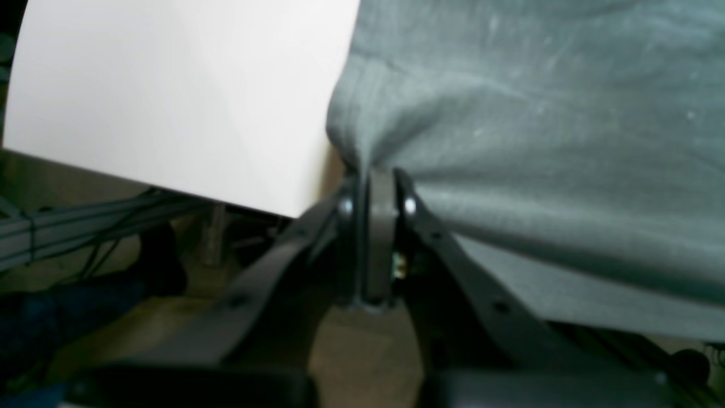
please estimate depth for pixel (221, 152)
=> About 16.4cm
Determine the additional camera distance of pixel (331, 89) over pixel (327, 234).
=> About 6.6cm
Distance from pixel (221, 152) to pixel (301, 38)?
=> About 7.2cm
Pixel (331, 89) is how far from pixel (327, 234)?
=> About 9.5cm
